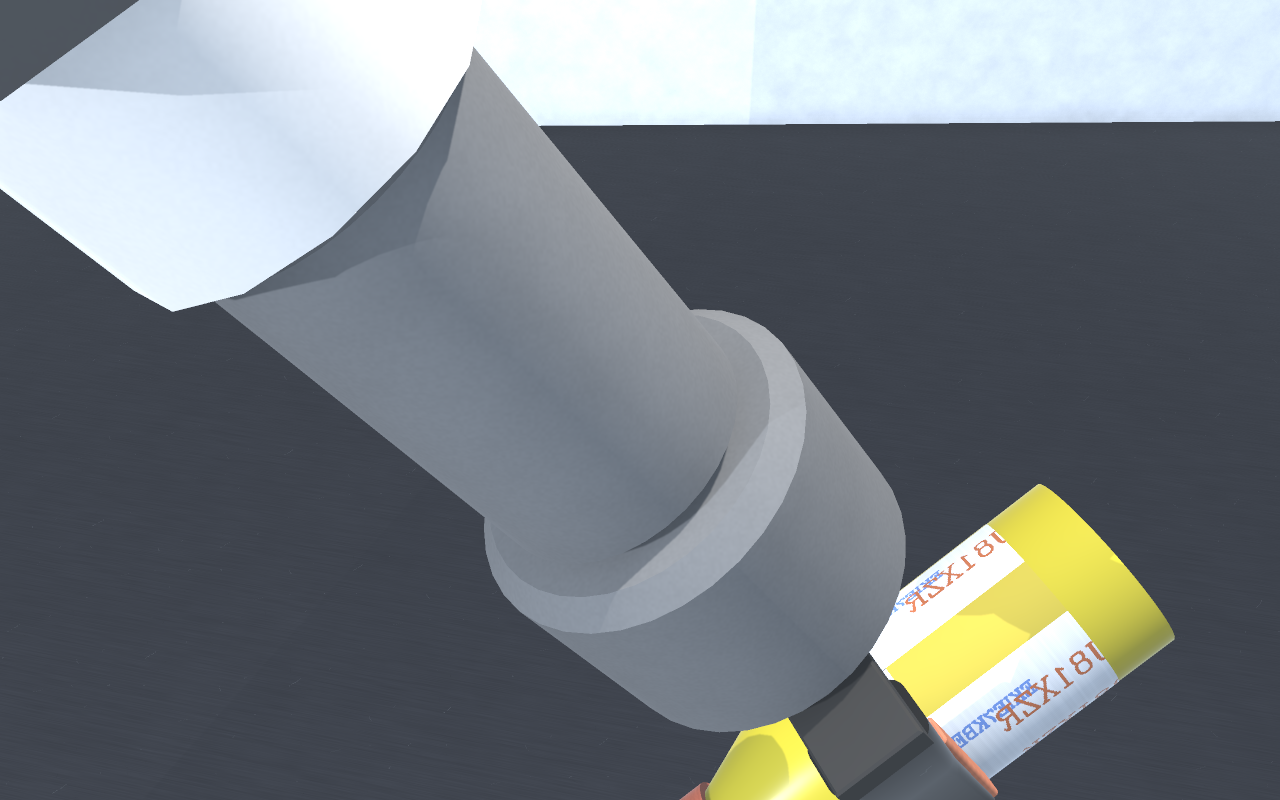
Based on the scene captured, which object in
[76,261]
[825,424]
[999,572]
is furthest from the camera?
[76,261]

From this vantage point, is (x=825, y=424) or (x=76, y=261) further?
(x=76, y=261)

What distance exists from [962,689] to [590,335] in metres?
0.141

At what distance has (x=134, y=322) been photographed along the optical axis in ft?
5.822

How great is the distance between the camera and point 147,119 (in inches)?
4.48

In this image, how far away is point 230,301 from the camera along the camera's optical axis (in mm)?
142

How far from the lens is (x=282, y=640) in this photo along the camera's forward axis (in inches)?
51.63

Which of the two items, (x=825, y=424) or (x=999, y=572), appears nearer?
(x=825, y=424)

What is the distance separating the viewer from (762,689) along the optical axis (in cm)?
19.8

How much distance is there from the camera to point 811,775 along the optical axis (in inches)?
10.17

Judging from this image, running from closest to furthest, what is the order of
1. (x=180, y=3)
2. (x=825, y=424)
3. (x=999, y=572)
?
(x=180, y=3) < (x=825, y=424) < (x=999, y=572)

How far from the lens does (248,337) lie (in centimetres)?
174.4

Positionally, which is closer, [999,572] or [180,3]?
[180,3]

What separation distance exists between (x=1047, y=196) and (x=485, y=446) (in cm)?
204.8

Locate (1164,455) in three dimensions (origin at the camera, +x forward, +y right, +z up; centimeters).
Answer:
(153.7, 66.8, -7.1)

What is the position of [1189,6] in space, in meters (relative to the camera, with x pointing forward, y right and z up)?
(2.121, 0.966, 0.692)

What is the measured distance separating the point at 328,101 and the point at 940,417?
153.9 cm

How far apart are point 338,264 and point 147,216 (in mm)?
21

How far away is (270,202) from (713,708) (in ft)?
0.389

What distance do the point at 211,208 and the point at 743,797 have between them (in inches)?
7.59

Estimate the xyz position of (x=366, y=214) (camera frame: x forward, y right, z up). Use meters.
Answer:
(0.132, -0.030, 0.020)

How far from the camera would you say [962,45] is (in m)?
2.165

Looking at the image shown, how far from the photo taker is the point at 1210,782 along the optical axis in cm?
117.0
